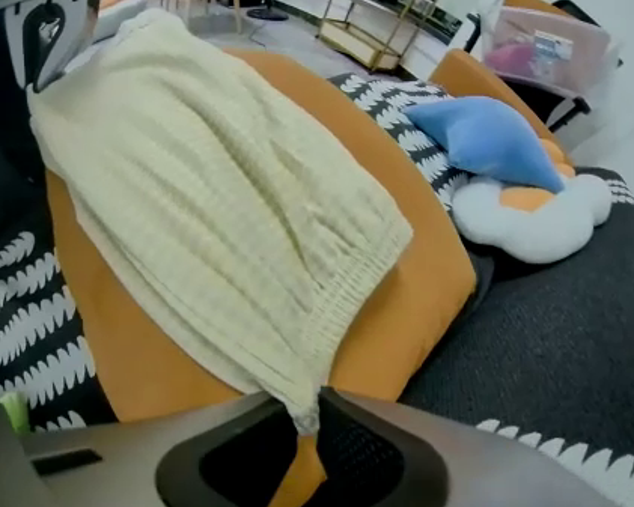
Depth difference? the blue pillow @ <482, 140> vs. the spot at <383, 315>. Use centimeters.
My estimate is 17.8 centimetres.
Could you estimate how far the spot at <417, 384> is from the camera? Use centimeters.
Maybe 21.4 centimetres.
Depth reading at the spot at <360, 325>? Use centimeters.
15.1 centimetres.
